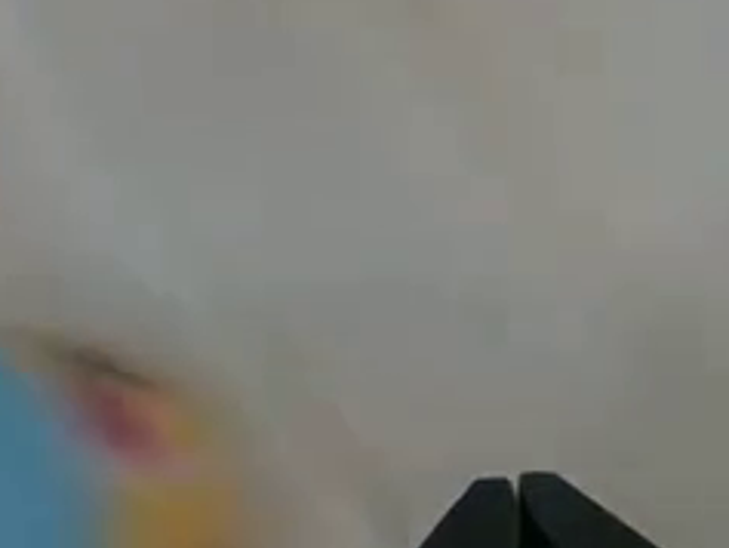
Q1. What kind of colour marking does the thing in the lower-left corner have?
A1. Blurred blue, pink and yellow-orange patches

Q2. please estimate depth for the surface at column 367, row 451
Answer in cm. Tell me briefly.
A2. Estimated at 13.5 cm.

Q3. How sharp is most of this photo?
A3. Very blurry and out of focus

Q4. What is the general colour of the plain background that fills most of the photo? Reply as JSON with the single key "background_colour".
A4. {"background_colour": "grey"}

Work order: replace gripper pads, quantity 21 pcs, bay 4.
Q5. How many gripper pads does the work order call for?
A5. The work order calls for 21 pcs of gripper pads.

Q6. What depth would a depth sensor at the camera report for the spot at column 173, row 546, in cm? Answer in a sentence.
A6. The camera is 14.2 cm from the spot at column 173, row 546.

